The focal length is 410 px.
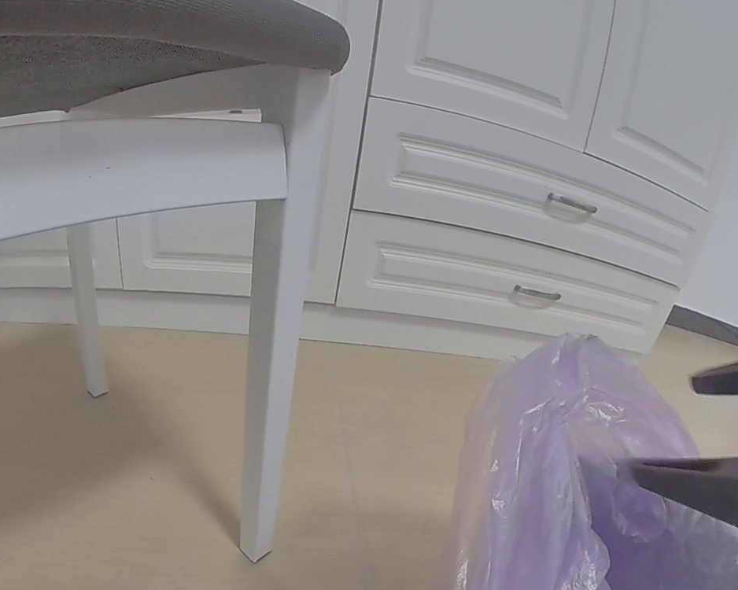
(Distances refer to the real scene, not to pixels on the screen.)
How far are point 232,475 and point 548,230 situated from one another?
0.694 m

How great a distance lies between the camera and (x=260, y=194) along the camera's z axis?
0.205 meters

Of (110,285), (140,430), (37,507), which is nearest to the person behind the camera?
(37,507)

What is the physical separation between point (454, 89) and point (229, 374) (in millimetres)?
590

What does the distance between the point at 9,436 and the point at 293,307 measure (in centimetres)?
49.1

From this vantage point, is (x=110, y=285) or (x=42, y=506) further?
(x=110, y=285)

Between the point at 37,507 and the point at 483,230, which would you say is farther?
the point at 483,230

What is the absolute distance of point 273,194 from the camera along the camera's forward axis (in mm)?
212

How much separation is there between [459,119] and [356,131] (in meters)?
0.168

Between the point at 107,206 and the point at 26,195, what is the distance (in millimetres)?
32

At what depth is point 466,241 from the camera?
76.6 cm

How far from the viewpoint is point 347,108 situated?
646mm

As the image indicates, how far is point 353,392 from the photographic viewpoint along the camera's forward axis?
674 mm

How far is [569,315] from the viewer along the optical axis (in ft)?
2.858

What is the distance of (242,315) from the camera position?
2.489 feet

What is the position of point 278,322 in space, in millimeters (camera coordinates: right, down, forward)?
(-55, 16, 250)

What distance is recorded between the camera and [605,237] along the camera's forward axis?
31.59 inches

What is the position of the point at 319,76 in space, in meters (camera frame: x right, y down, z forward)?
(-0.021, -0.115, 0.210)

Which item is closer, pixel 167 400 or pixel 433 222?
pixel 167 400

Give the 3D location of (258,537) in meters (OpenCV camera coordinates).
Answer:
(-0.099, 0.226, 0.327)

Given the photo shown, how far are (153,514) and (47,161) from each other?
1.306ft

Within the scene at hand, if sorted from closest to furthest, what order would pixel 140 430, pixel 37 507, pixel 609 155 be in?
pixel 37 507 → pixel 140 430 → pixel 609 155

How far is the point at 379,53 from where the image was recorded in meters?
0.621
